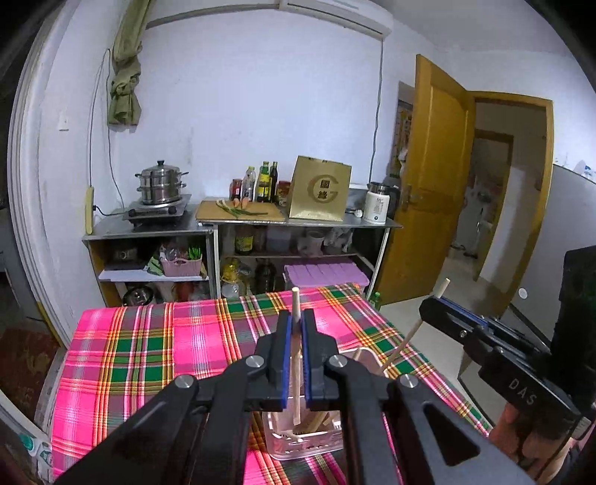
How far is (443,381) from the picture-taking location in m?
0.359

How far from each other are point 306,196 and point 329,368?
3.599 feet

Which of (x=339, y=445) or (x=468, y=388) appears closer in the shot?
(x=339, y=445)

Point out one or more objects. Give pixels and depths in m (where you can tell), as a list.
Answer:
- pink holder (304, 446): 0.220 m
- upright chopstick (295, 358)

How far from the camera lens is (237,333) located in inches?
18.17

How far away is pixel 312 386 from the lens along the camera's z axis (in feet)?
0.226

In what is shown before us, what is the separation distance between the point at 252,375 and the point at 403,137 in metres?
1.842

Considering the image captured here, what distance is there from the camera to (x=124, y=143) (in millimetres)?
1034

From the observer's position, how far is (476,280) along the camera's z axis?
2366 mm

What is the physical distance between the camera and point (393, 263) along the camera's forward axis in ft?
5.067

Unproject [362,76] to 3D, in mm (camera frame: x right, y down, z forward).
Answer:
(495, -1314, 1241)

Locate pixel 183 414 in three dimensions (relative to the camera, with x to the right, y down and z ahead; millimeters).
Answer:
(-33, 47, 50)

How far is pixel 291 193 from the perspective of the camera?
113.0 cm

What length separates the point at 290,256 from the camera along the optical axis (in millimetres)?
1516

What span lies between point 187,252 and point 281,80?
1201 mm

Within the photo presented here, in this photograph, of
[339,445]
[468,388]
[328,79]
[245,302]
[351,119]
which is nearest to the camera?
[339,445]

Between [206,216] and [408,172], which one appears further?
[408,172]

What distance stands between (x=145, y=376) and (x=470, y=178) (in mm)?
4057
